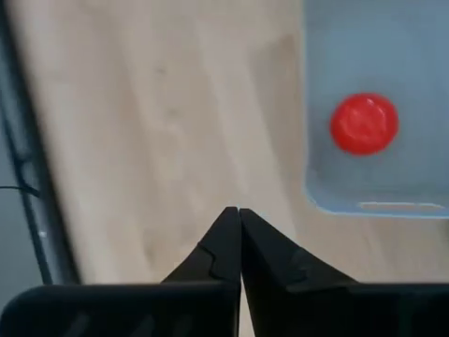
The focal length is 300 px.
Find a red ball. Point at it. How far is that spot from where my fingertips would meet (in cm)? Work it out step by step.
Where the fingertips would meet: pixel (241, 224), depth ≈ 11.0 cm
Red ball: pixel (364, 124), depth ≈ 26.2 cm
Ahead = object depth − fingertip depth = 26.2 − 11.0 = 15.2 cm
Right of the fingertips ≈ 12.1 cm
Down from the fingertips ≈ -5.9 cm
Straight-line distance = √(ahead² + right² + down²) = √(15.2² + 12.1² + (-5.9)²) = 20.3 cm
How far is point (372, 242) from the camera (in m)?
0.288
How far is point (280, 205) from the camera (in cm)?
31.5
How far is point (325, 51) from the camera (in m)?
0.283
